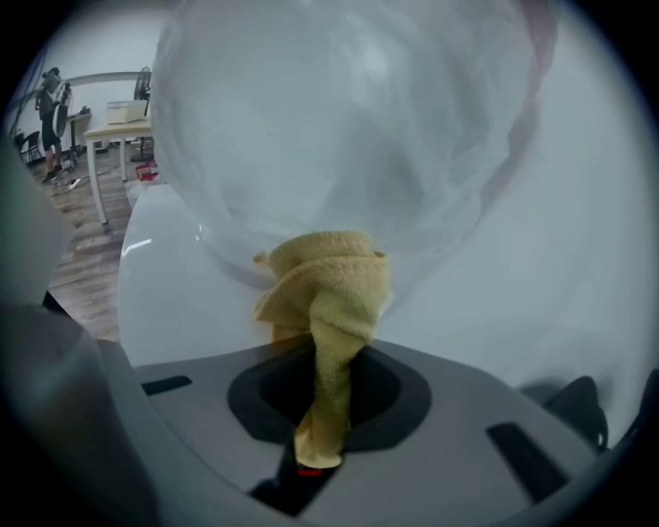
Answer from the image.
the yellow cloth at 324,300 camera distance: 8.7 cm
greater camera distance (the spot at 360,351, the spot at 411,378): The spot at 360,351
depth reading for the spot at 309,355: 8.2 cm
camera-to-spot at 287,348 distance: 8.0 cm
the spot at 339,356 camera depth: 8.2 cm
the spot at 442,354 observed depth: 18.2 cm
